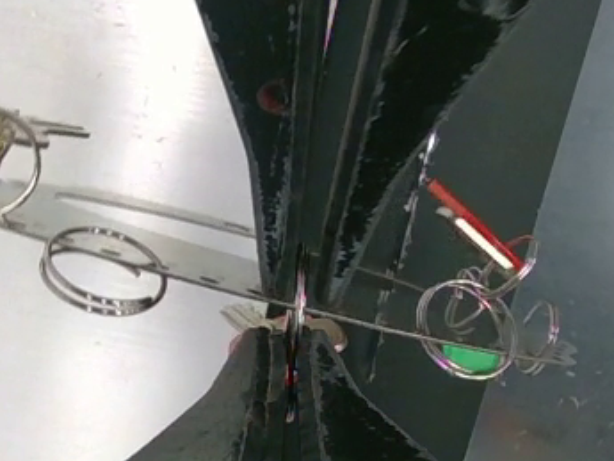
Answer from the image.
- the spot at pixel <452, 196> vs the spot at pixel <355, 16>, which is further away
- the spot at pixel <452, 196>
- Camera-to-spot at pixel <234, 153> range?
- 15.2in
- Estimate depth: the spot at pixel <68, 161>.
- 14.9in
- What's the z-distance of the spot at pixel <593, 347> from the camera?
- 16.6in
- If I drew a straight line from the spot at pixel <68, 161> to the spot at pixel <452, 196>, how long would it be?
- 7.6in
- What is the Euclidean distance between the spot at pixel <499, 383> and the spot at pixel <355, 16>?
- 13.8in
